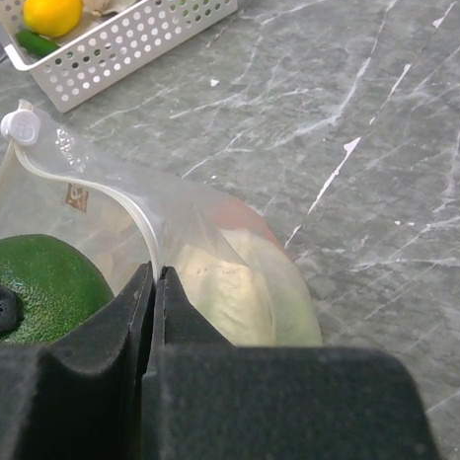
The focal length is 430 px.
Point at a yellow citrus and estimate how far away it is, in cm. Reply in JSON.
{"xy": [53, 6], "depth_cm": 57.2}
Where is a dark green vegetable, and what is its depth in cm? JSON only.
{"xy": [38, 45], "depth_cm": 57.7}
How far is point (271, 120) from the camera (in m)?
0.455
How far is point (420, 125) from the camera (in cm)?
40.9
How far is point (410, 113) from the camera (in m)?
0.418
